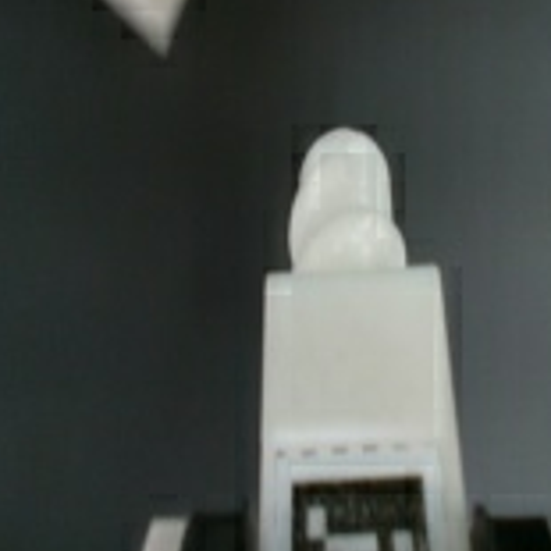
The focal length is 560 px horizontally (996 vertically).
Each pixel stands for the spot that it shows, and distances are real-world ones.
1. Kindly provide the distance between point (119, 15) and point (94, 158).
2.5cm.
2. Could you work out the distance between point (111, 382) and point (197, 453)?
2.7cm.
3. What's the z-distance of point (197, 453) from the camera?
16.9cm.
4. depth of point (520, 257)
16.7cm.
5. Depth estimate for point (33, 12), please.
17.4cm.
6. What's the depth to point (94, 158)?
17.2cm.
